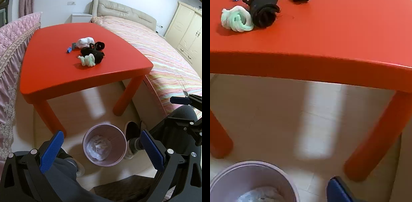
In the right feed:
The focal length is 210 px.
Q1. What is the depth value of the spot at pixel (x=344, y=73)?
A1. 10.3 inches

Q2. In this image, which is closer: the spot at pixel (x=380, y=92) or the red table at (x=362, y=41)?
A2. the red table at (x=362, y=41)

Q3. How far does the camera sit from the green-white roll at (x=237, y=20)?
A3. 9.9 inches

